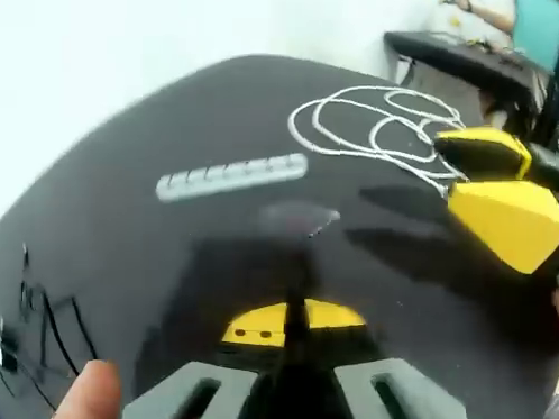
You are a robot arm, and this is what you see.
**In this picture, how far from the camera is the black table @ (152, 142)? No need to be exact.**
26 cm.

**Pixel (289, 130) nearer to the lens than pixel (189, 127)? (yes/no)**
Yes.

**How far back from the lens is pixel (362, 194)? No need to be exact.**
16 cm.

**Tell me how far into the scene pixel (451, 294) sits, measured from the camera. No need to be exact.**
11 cm.

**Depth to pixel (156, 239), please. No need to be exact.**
16 cm.

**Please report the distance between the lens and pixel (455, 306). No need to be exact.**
10 cm.

